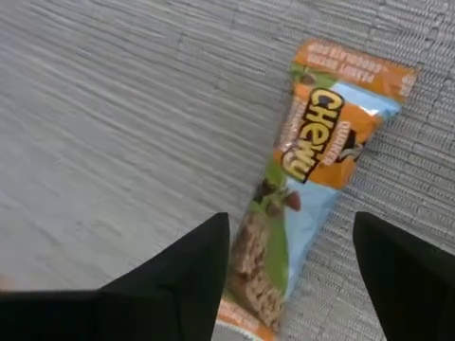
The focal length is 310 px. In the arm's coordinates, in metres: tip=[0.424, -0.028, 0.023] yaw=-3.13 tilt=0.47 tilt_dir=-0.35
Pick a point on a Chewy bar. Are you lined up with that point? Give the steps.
Chewy bar: at (351, 85)
Spot straight below the gripper: (307, 211)
Gap right in the image ≈ 0.015 m
Gap up in the image ≈ 0.048 m
Image right, in the arm's axes = (cos(yaw), sin(yaw)) = (cos(-3.13), sin(-3.13)) = (-1.000, -0.012)
Image up, in the arm's axes = (-sin(yaw), cos(yaw)) = (0.012, -1.000)
Move = gap right × image right + gap up × image up = 0.015 × (-1.000, -0.012) + 0.048 × (0.012, -1.000) = (-0.014, -0.048) m
New position = tip + move = (0.424, -0.028) + (-0.014, -0.048) = (0.410, -0.076) m
Distance to move = √((-0.014)² + (-0.048)²) = 0.050 m
Lined up (within 0.02 m)? 0.050 ≥ 0.02, so no
